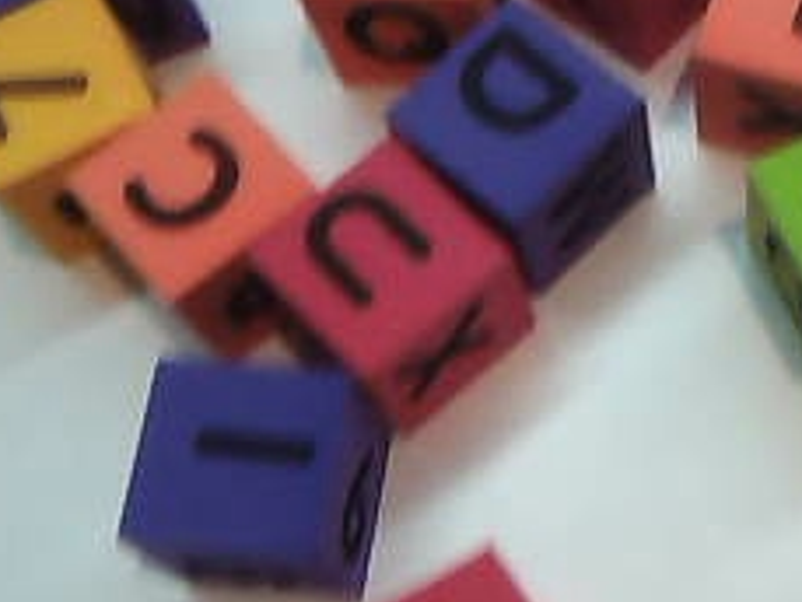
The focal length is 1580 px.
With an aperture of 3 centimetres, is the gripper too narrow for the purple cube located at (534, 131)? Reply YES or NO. YES
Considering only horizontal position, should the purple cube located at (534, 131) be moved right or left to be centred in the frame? left
